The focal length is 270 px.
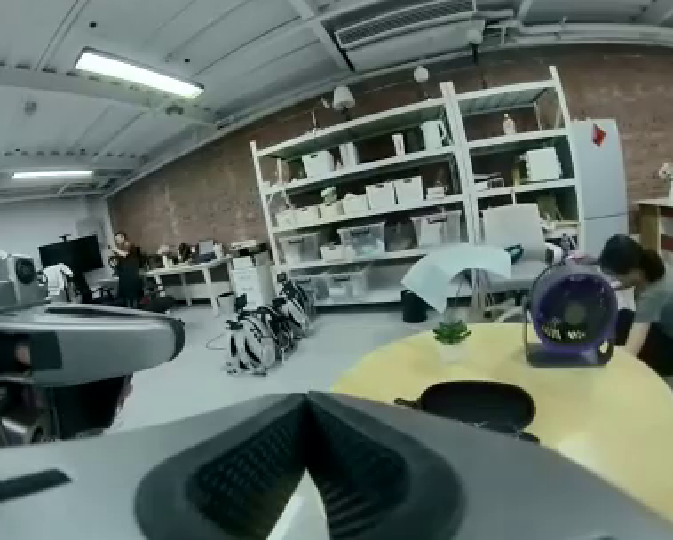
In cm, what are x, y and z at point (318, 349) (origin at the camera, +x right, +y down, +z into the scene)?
(-14.0, 65.5, 217.0)

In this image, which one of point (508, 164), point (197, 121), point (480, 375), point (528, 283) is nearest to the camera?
point (480, 375)

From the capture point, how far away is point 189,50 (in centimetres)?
181.6

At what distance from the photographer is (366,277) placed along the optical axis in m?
2.629

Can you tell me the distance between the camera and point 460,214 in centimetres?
225.6

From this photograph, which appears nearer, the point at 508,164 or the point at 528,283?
the point at 528,283

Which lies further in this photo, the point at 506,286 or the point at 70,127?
the point at 70,127

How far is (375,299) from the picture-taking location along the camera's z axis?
8.546ft

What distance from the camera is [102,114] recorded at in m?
2.230

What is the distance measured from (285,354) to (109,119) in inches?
140.93

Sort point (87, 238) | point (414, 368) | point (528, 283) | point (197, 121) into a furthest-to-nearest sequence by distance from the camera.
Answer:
point (87, 238)
point (197, 121)
point (528, 283)
point (414, 368)

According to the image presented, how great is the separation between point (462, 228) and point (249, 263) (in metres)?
2.358

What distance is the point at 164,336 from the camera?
0.120 metres

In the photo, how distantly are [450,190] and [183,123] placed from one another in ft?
12.259

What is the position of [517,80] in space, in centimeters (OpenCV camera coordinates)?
(195.8, -194.4, 220.8)

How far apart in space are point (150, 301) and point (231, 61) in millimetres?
2916

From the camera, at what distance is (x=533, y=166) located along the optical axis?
1.934m

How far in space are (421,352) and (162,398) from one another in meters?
1.942

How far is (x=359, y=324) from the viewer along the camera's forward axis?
254.1 cm

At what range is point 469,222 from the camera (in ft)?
7.130

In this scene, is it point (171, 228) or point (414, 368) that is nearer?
point (414, 368)

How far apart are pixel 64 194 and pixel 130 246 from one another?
195.5 centimetres

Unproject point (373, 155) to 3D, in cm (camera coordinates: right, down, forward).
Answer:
(43.2, -127.1, 284.7)
